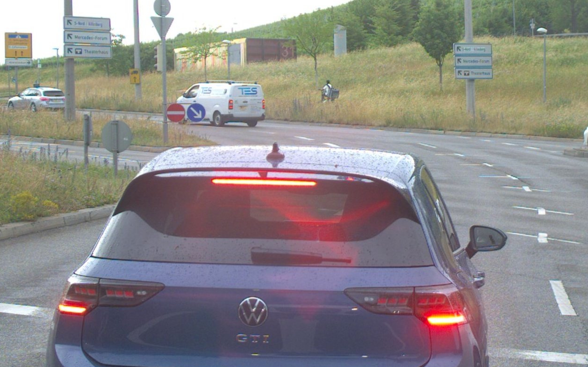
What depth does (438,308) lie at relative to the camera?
5.80 meters

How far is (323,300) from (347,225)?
285 mm

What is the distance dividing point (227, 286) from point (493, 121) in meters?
59.8

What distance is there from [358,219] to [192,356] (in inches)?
30.4

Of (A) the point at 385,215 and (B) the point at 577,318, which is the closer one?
(A) the point at 385,215

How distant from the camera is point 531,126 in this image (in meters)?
63.1

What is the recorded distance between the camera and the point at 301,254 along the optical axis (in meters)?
5.83

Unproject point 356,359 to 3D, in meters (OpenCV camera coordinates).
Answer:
(0.23, 0.63, 5.75)

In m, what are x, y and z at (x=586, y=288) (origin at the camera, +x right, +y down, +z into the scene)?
(2.91, 1.04, 15.85)

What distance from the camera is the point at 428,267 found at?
5.72 m

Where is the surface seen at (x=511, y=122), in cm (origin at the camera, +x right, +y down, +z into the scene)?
(873, -246, 6410)

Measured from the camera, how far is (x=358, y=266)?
581cm

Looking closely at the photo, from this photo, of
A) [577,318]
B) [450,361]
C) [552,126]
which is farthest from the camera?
[552,126]

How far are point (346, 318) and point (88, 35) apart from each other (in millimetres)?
54699

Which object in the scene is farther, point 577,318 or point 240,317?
point 577,318

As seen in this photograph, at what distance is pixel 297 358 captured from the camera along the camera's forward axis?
5.77 meters

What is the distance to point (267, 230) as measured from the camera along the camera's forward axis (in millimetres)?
5851

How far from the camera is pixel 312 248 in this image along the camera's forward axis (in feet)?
19.2

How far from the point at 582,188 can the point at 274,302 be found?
1042 inches

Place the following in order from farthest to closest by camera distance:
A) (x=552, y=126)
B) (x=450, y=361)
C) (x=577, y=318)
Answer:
(x=552, y=126) → (x=577, y=318) → (x=450, y=361)

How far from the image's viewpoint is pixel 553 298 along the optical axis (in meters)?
14.9

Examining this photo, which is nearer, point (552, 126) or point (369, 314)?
point (369, 314)

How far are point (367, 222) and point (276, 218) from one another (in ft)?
1.16
